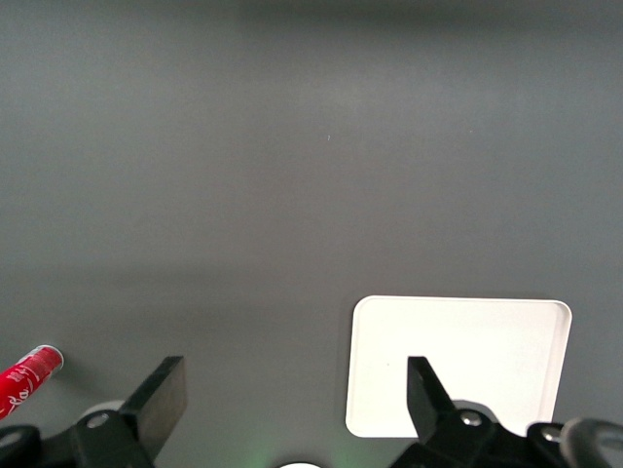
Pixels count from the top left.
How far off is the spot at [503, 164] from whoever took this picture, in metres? I'd say 0.586 metres.
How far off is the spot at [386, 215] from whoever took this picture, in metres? I'd say 0.592 metres.
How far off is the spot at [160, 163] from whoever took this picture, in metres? I'd say 0.556 metres.
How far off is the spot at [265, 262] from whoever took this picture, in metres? I'd say 0.595 metres.
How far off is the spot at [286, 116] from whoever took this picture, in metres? I'd say 0.553 metres.
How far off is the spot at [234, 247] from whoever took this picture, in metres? I'd say 0.587 metres.
